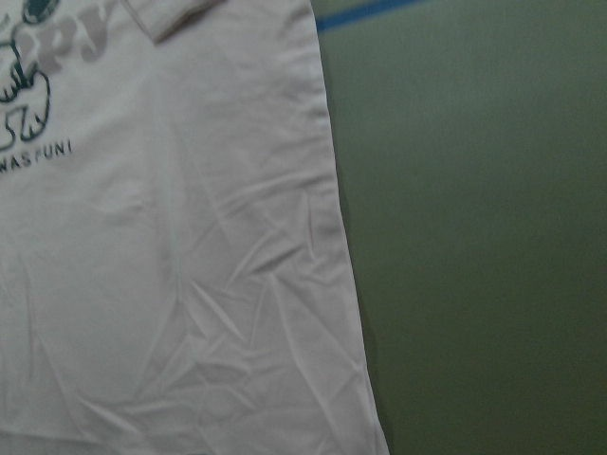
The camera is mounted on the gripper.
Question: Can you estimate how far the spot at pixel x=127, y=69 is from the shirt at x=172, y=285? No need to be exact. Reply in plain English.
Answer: The Euclidean distance from the shirt at x=172, y=285 to the spot at pixel x=127, y=69 measures 16 cm.

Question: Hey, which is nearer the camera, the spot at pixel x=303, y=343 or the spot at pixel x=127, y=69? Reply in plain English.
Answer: Of the spot at pixel x=303, y=343 and the spot at pixel x=127, y=69, the shallower in depth is the spot at pixel x=303, y=343.

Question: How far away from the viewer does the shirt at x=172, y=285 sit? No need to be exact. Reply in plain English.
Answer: The estimated depth of the shirt at x=172, y=285 from the camera is 29 cm.

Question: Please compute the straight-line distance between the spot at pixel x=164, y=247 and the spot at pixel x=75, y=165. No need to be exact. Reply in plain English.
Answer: The actual distance between the spot at pixel x=164, y=247 and the spot at pixel x=75, y=165 is close to 9 cm.

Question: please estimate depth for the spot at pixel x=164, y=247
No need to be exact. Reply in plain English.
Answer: The image puts the spot at pixel x=164, y=247 at a depth of 29 cm.

